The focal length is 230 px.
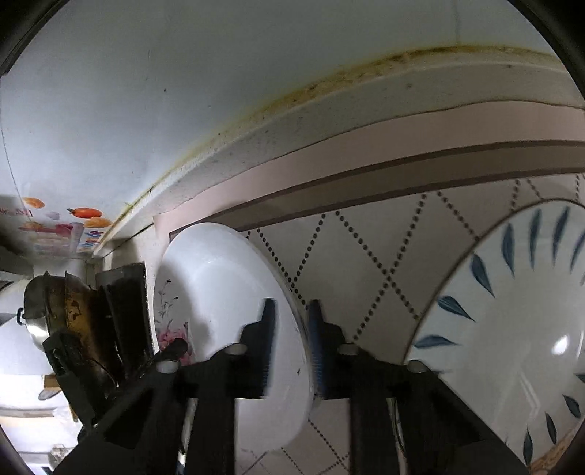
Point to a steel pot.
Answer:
(55, 311)

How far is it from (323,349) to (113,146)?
0.608 ft

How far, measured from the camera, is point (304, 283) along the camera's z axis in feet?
0.50

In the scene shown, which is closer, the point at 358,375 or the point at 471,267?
the point at 358,375

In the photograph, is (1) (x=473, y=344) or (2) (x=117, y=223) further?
(2) (x=117, y=223)

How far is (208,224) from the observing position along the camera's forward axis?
0.548 ft

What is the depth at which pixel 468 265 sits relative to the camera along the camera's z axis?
0.312ft

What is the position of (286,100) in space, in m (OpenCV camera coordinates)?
(-0.002, -0.086, 0.111)

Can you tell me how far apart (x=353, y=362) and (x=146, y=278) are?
1.132ft

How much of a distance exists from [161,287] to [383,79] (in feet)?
0.83

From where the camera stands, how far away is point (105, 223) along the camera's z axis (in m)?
0.29

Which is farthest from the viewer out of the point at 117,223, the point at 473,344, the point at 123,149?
the point at 117,223

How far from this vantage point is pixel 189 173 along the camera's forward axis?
17.0cm

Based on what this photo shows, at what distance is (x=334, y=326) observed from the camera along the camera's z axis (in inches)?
3.72

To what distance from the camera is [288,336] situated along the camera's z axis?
15.3 cm

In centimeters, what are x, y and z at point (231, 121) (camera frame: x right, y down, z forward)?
(-3.7, -8.2, 12.5)

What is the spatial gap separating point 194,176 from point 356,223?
13.9cm

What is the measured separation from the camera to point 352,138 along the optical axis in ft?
0.43
